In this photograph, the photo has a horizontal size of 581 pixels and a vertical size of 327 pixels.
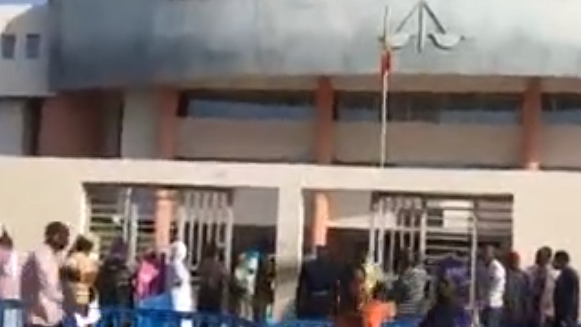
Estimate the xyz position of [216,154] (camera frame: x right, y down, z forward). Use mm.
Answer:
(-1927, -243, 36672)

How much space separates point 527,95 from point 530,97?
0.13 metres

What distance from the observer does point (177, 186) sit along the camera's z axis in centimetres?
1819

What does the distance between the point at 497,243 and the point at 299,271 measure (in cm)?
355

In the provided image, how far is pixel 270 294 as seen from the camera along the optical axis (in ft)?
53.9

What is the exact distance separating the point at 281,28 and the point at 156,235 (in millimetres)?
14457

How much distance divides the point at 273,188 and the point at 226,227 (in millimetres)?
895

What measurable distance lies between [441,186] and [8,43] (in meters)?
26.7

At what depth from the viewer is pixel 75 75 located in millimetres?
37142

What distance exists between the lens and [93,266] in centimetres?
1103

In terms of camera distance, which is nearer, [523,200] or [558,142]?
[523,200]

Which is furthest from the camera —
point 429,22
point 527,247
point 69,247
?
point 429,22

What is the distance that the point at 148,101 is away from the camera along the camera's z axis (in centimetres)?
3700

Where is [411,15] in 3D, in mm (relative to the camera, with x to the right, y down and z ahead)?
(2701, -3294, 31442)

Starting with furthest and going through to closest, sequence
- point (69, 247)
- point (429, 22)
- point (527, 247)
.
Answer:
point (429, 22) → point (527, 247) → point (69, 247)

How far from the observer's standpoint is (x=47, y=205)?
18.5 meters

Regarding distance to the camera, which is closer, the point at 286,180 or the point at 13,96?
the point at 286,180

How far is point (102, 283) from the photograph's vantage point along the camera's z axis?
1570cm

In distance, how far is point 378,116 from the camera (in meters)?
35.7

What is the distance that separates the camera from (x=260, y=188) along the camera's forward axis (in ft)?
58.6

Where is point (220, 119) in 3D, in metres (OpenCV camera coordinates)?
(-1.82, -1.14, 36.87)

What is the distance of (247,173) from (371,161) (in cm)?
1769

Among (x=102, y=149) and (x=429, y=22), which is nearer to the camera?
(x=429, y=22)
